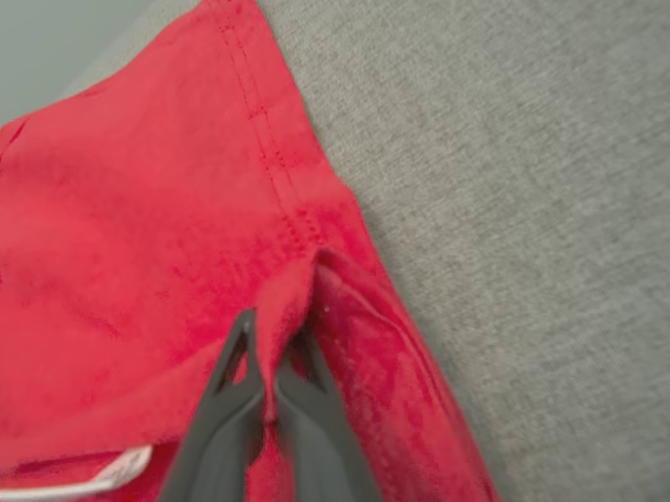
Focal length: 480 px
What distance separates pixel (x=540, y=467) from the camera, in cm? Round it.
9 centimeters
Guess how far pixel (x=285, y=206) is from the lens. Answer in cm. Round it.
13 centimeters
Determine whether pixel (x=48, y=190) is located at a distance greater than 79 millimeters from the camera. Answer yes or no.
yes
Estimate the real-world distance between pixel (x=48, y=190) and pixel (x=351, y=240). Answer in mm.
140 millimeters
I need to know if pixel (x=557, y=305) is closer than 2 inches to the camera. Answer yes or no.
no
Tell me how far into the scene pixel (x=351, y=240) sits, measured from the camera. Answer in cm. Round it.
12 centimeters
